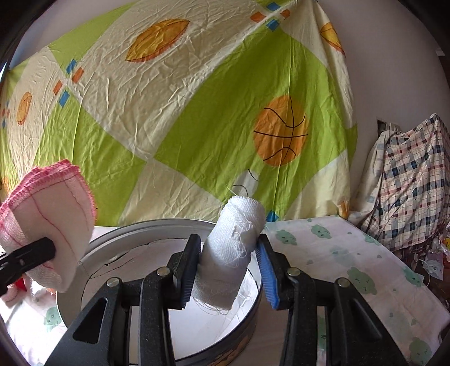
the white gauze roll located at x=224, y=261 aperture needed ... 32 mm
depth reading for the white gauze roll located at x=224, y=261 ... 100 mm
